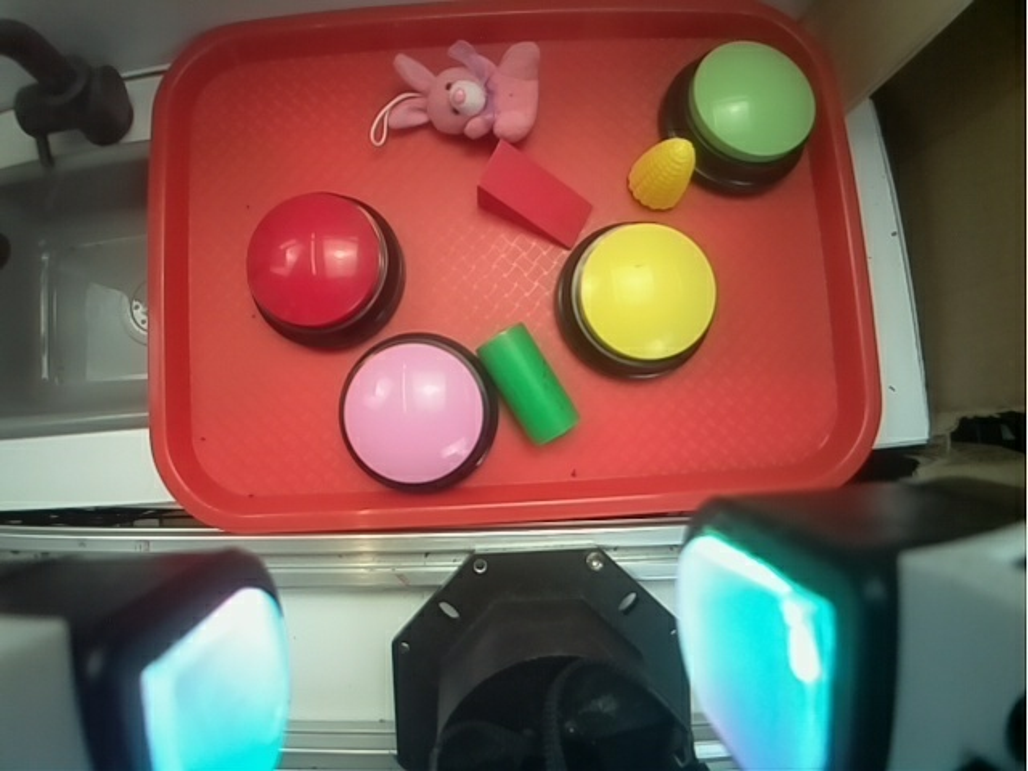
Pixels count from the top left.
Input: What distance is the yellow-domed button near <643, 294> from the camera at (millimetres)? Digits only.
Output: 273
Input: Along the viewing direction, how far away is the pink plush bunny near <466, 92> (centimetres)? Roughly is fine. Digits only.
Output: 28
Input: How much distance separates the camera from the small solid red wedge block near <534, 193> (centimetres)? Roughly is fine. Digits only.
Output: 29
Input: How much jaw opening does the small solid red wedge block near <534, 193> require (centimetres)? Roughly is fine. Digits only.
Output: 3
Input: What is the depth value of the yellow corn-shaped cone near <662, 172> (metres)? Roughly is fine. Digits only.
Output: 0.28
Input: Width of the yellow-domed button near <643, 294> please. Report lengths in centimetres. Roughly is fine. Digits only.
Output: 7
